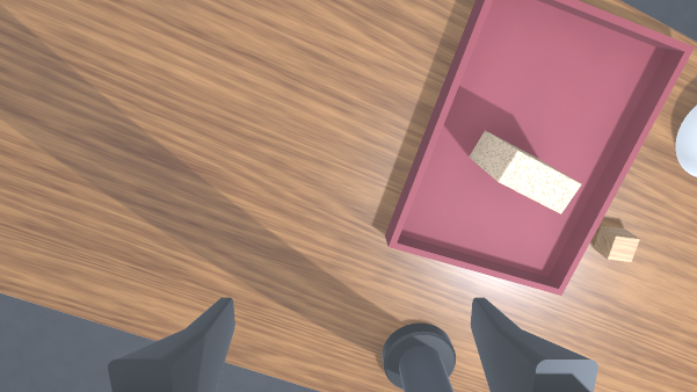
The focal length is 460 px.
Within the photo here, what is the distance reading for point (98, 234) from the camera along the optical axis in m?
0.51

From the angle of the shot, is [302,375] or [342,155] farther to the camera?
[302,375]

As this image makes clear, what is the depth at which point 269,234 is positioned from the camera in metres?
0.52

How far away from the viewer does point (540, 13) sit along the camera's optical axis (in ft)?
1.49

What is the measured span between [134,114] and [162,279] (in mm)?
188

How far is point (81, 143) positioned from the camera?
0.48 meters

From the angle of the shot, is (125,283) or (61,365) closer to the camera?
(125,283)

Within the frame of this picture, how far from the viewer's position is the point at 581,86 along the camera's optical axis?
0.48 meters

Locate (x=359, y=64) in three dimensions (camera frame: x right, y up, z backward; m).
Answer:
(0.011, 0.132, -0.464)

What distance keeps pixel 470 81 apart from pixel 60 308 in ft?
1.72

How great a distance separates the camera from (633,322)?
0.59 m

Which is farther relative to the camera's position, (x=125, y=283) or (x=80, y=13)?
(x=125, y=283)

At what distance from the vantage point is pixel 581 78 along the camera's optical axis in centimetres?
47.7

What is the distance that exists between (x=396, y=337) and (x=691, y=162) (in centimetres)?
38.1

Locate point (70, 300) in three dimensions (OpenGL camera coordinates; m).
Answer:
(-0.319, -0.120, -0.535)

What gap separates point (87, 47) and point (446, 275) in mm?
450

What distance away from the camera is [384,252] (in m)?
0.54
